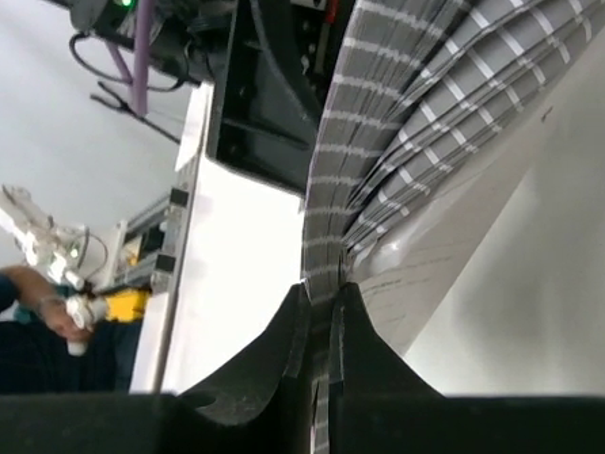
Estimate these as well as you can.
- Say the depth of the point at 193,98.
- Around 931 mm.
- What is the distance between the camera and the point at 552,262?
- Around 287 mm.
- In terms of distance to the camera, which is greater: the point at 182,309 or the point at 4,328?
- The point at 4,328.
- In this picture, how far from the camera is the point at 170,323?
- Around 803 mm.
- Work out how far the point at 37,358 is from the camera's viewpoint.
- Around 1093 mm.
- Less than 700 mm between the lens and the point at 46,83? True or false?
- False.
